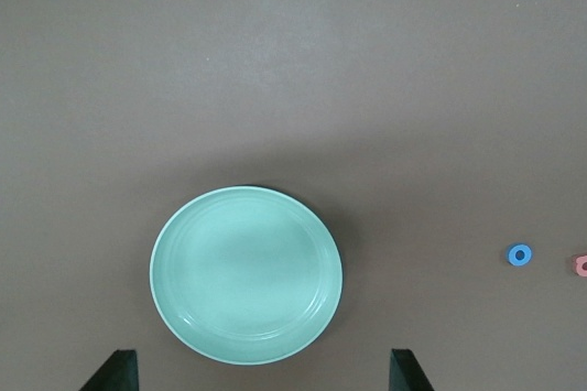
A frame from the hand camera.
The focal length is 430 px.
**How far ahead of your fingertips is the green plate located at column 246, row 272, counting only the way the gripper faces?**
Still 0.297 meters.

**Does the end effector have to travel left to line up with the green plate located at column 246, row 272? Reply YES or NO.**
YES

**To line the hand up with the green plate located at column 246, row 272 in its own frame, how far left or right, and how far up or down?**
You'd move 0.040 meters left and 0.045 meters down.

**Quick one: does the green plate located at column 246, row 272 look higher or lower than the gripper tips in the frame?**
The green plate located at column 246, row 272 is higher in the frame.

